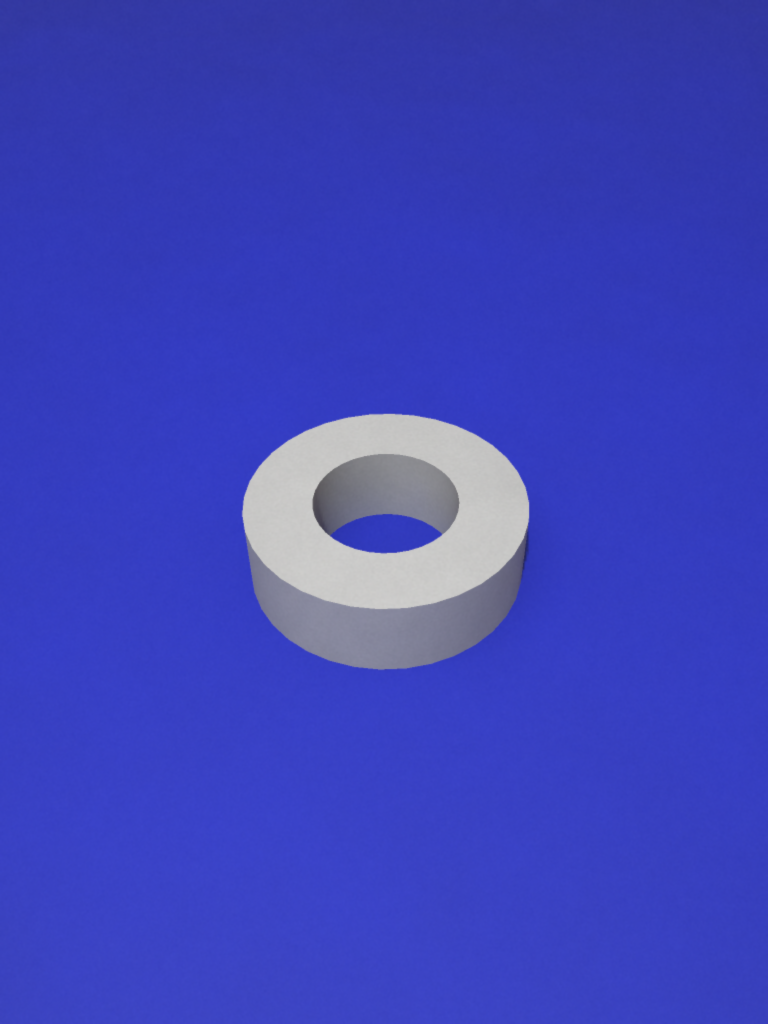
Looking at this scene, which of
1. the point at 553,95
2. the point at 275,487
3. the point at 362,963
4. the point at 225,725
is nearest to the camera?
the point at 362,963

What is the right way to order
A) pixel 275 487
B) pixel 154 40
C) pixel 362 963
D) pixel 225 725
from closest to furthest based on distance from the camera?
pixel 362 963
pixel 225 725
pixel 275 487
pixel 154 40

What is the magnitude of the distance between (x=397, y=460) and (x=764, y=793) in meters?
0.103

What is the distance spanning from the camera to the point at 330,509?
0.725ft

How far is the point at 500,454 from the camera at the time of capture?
21.8 centimetres

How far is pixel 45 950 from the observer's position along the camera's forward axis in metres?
0.156

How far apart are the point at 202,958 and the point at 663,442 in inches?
6.60

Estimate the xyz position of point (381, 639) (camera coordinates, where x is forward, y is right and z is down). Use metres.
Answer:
(0.190, -0.001, 0.026)

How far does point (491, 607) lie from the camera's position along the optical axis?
0.647 ft

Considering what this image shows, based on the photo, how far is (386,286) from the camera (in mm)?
310

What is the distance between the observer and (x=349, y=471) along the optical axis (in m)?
0.219

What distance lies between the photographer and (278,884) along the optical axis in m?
0.164

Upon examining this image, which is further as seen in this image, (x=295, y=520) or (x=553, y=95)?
(x=553, y=95)

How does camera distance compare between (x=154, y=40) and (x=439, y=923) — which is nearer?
(x=439, y=923)

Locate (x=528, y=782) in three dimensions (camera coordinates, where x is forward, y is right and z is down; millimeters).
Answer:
(177, 27, 51)

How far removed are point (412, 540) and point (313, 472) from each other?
0.097 ft

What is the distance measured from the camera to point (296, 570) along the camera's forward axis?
19.2 centimetres

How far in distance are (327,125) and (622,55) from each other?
167mm

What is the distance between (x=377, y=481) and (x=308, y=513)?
2.6 cm

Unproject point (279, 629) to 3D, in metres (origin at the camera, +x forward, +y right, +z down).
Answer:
(0.204, -0.023, 0.025)

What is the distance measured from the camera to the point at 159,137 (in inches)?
15.86

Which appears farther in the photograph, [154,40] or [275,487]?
[154,40]

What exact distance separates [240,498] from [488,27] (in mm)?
384
